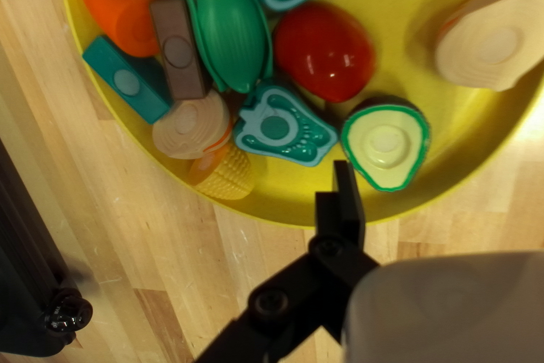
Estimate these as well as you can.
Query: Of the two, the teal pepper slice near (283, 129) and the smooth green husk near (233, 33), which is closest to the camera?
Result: The smooth green husk
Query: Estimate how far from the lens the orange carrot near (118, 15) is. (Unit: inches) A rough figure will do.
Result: About 7 inches
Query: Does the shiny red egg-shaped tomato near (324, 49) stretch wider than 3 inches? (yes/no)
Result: No
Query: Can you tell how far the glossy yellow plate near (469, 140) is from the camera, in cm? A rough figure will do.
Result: About 22 centimeters
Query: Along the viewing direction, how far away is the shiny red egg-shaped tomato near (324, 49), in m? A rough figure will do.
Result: About 0.19 meters
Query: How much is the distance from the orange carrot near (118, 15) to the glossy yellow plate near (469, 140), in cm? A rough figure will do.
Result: About 20 centimeters
